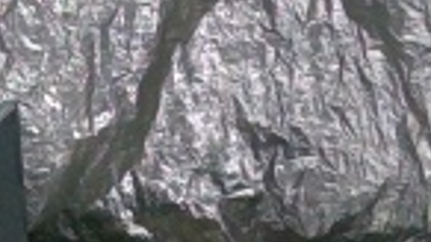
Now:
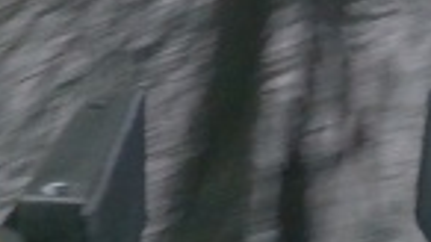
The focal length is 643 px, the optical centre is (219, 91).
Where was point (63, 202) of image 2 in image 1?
on the gripper
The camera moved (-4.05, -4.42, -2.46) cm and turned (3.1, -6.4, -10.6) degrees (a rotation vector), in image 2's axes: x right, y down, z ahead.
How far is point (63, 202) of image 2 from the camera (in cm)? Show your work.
Same point in image 1: it moves with the camera, so can't triangulate
Depth ≈ 7.3 cm
